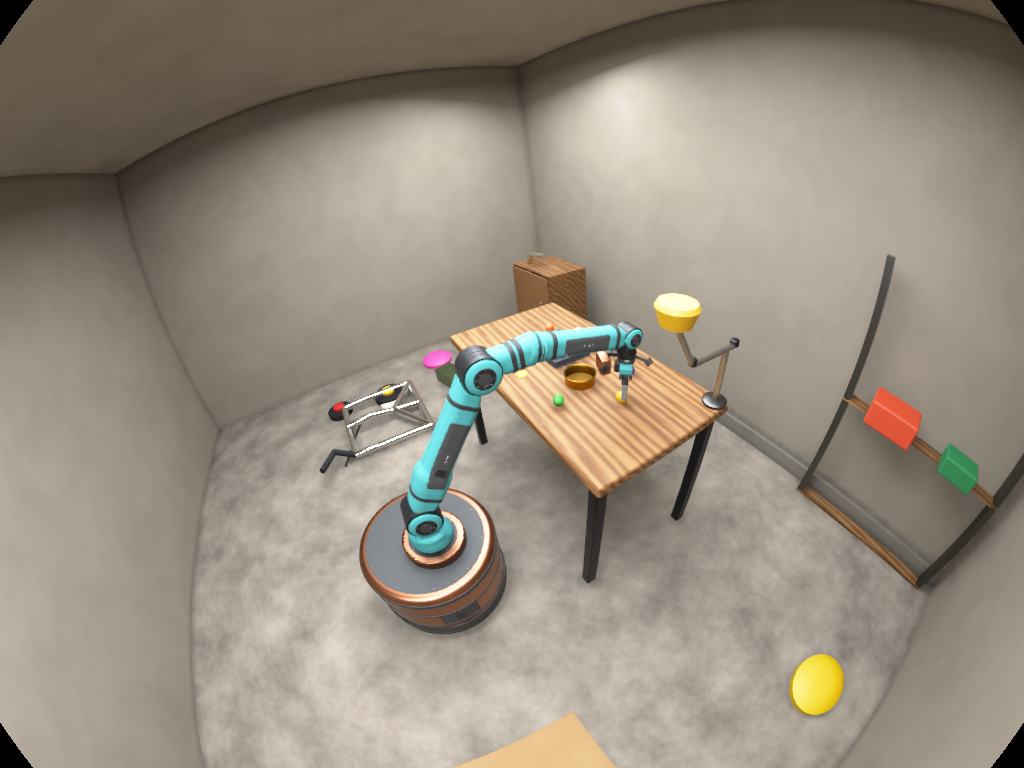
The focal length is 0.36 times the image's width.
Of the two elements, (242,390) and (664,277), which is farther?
(242,390)

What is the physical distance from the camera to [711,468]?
2009 millimetres

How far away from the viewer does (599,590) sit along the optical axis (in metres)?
1.521

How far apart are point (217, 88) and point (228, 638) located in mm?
3249

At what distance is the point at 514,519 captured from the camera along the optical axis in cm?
193.1

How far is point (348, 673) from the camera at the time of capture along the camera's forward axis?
122.3 centimetres

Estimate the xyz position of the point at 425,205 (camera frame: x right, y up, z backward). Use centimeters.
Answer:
(-78.3, 161.5, -302.1)

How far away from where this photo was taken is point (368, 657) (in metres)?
1.301

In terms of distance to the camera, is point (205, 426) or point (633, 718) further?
point (205, 426)

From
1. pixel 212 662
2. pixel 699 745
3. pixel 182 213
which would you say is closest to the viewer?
pixel 699 745

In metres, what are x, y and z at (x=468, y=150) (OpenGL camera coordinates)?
(-0.402, 2.155, -2.933)

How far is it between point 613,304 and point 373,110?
2.687m

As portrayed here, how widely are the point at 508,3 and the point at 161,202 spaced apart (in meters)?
2.959

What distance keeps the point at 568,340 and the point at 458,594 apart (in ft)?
3.201

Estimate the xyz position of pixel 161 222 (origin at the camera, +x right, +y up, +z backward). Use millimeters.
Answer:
(-2894, 1333, -1858)

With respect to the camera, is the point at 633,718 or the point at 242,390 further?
the point at 242,390

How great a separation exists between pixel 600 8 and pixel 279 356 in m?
3.712

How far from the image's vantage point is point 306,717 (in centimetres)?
100.2

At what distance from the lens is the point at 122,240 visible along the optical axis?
1.600 meters

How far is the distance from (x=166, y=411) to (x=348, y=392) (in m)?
1.697

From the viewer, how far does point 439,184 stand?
2.981m

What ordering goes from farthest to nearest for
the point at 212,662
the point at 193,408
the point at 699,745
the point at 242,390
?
the point at 242,390 > the point at 193,408 > the point at 212,662 > the point at 699,745

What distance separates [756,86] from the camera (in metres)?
1.159
